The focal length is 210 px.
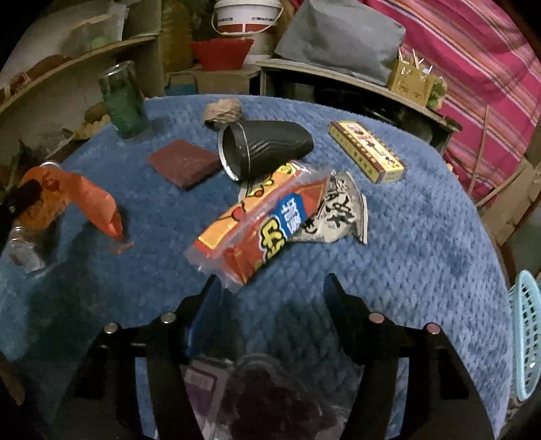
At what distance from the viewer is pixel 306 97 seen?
700 mm

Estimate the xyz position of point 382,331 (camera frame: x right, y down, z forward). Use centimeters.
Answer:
(4.1, 4.0, 6.2)

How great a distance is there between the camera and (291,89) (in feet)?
2.268

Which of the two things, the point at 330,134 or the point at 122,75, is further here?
the point at 330,134

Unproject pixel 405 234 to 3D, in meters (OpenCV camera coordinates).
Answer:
(0.131, 0.011, 0.173)

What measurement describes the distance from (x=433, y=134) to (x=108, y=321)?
96.3 cm

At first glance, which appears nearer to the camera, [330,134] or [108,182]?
[108,182]

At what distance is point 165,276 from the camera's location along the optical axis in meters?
0.132

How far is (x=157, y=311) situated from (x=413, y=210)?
0.261m

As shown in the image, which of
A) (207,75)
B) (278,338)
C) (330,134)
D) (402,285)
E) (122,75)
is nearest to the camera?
(278,338)

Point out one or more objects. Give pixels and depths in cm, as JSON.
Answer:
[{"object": "snack bag", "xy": [260, 223], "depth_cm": 12.3}]

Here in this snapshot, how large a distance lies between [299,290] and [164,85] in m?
0.801

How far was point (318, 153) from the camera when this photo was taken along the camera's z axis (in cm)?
25.0

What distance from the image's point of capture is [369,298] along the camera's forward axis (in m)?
0.131

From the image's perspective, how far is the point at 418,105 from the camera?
0.491 metres

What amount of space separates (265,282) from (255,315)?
2.5cm

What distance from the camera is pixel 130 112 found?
0.209 m

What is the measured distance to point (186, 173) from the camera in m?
0.189
